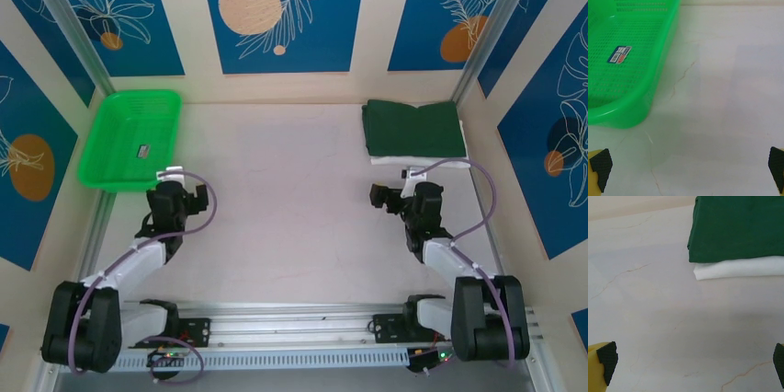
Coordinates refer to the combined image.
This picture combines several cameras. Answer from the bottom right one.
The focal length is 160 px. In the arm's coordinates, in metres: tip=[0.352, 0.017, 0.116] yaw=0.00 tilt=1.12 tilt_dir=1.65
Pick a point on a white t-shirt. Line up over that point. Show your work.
White t-shirt: pixel (754, 267)
Going straight down, the gripper lands at: (711, 381)
Offset right in the image: about 0.077 m
Offset up in the image: about 0.150 m
Image right, in the arm's axes = (cos(yaw), sin(yaw)) = (cos(0.00), sin(0.00)) = (1.000, 0.000)
Image up, in the arm's axes = (-sin(yaw), cos(yaw)) = (0.000, 1.000)
Move = offset right * image right + offset up * image up = 0.077 * (1.000, 0.000) + 0.150 * (0.000, 1.000) = (0.077, 0.150) m
Target = tip + move = (0.352, 0.017) + (0.077, 0.150) = (0.429, 0.167) m
Distance to move = sqrt(0.077^2 + 0.150^2) = 0.169 m
Lined up already (within 0.02 m)? 0.169 >= 0.02, so no
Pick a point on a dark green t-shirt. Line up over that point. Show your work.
Dark green t-shirt: pixel (759, 226)
Going straight down, the gripper lands at: (711, 381)
Offset right in the image: about 0.097 m
Offset up in the image: about 0.219 m
Image right, in the arm's axes = (cos(yaw), sin(yaw)) = (cos(0.00), sin(0.00)) = (1.000, 0.000)
Image up, in the arm's axes = (-sin(yaw), cos(yaw)) = (0.000, 1.000)
Move = offset right * image right + offset up * image up = 0.097 * (1.000, 0.000) + 0.219 * (0.000, 1.000) = (0.097, 0.219) m
Target = tip + move = (0.352, 0.017) + (0.097, 0.219) = (0.449, 0.236) m
Distance to move = sqrt(0.097^2 + 0.219^2) = 0.240 m
Lined up already (within 0.02 m)? 0.240 >= 0.02, so no
